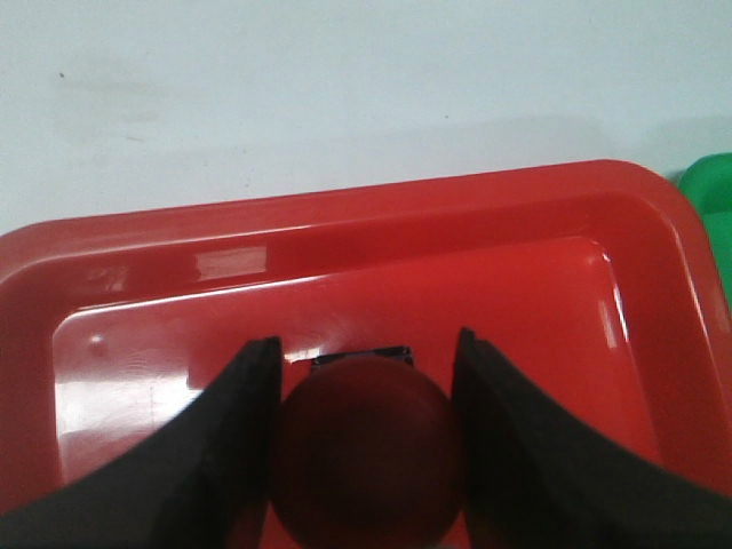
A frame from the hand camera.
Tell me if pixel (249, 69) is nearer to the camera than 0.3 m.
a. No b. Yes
b

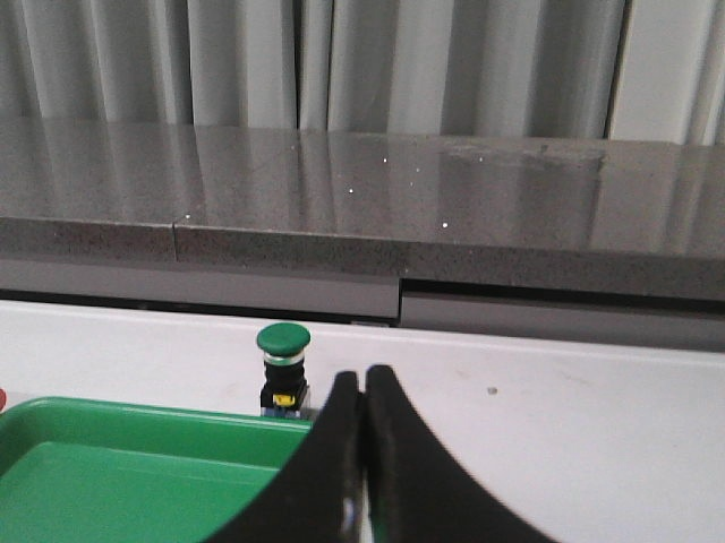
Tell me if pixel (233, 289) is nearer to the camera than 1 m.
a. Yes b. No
a

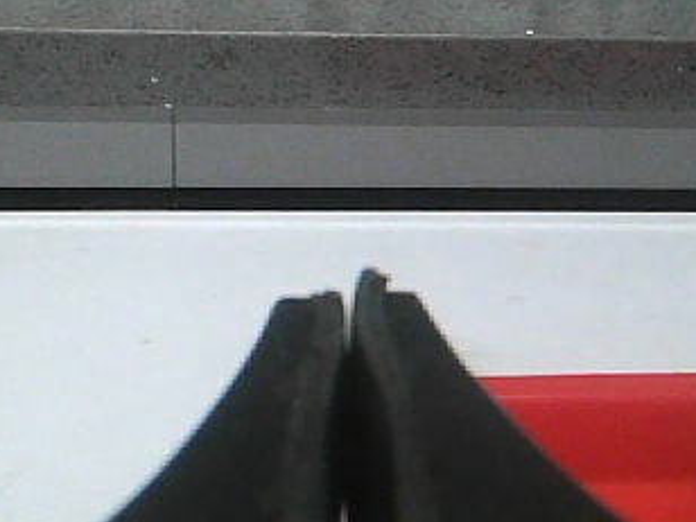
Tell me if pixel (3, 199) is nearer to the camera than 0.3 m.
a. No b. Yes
a

